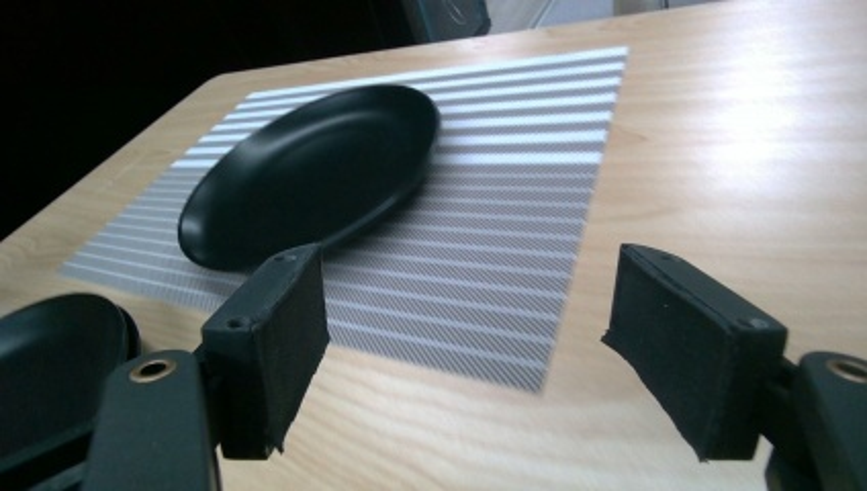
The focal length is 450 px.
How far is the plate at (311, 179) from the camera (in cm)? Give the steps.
Physical span ~ 20.8 cm
Edges: (180, 245), (438, 116)
Span in the image = sqrt((438 - 180)**2 + (245 - 116)**2) = 288 px
Depth = focal length * physical span / span in the image = 450 * 20.8 / 288 = 32.5 cm
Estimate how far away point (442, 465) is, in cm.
18.0
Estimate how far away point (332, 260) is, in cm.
29.0
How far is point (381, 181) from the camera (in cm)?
32.4
